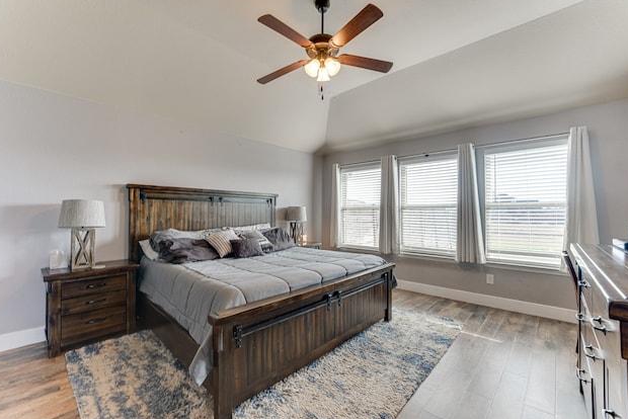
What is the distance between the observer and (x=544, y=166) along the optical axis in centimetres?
331

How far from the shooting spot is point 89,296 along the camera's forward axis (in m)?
2.58

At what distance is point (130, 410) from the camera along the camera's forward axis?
1722 mm

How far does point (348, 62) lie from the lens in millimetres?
2190

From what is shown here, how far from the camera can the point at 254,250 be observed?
129 inches

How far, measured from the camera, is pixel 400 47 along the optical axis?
2.78 metres

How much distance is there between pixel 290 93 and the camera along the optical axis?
3.86 m

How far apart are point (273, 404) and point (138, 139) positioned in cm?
322

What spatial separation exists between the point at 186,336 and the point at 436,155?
397cm

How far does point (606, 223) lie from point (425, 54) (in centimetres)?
267

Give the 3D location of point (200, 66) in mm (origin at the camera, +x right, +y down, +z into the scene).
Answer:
(-1275, -1607, 3036)

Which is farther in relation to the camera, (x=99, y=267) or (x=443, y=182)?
(x=443, y=182)

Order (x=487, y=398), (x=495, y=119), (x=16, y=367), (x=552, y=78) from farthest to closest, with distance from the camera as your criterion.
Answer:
(x=495, y=119) > (x=552, y=78) > (x=16, y=367) > (x=487, y=398)

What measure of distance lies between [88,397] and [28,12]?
9.75ft

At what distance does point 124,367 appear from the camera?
219 centimetres

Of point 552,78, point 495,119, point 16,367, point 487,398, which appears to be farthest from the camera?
point 495,119

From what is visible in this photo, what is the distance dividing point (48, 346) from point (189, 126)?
279 centimetres

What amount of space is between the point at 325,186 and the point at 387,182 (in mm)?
1466

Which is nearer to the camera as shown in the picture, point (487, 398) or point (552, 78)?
point (487, 398)

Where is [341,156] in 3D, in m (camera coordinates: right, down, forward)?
(0.56, -1.06, 5.38)

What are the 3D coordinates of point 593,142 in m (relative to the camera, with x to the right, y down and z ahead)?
(3.11, -0.75, 2.99)

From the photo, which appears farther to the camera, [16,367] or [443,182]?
[443,182]

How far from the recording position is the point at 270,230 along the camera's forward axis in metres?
3.99
